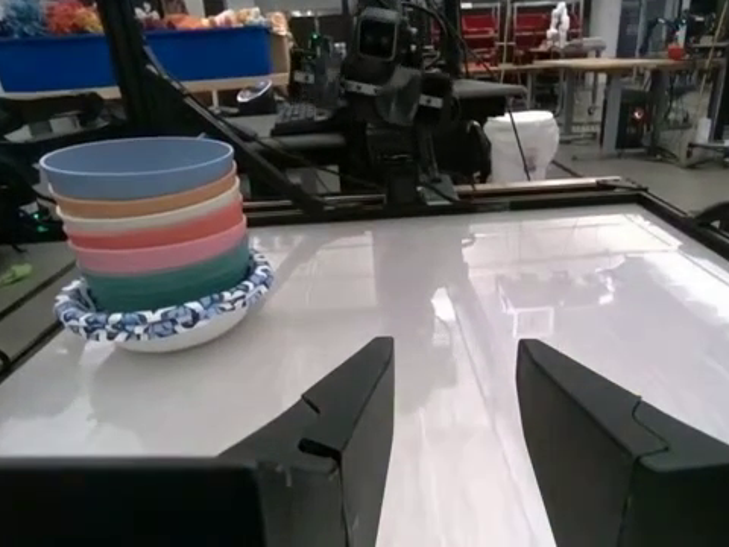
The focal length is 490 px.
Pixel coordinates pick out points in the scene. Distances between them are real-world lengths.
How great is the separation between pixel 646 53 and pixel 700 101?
0.758 meters

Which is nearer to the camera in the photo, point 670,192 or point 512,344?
point 512,344

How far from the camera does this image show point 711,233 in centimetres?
58.5

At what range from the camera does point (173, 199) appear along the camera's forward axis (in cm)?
40.3

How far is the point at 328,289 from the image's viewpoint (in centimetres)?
57.6

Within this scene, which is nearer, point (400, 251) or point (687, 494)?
point (687, 494)

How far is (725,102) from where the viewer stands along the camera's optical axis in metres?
3.890

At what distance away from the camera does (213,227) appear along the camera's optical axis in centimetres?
43.5

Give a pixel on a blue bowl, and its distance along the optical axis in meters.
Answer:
(135, 160), 0.495 meters

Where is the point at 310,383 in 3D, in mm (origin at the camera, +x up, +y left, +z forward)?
(-93, 44, 417)

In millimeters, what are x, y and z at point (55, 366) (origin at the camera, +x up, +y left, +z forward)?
(-89, 291, 485)

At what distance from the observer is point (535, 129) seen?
9.994 ft

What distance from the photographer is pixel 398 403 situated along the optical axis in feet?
1.256

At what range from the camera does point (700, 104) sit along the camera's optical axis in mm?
4084

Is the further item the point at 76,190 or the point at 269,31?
the point at 269,31

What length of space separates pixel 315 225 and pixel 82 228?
409 millimetres

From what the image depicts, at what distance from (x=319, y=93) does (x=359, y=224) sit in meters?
0.242

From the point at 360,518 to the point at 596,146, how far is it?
5.559m
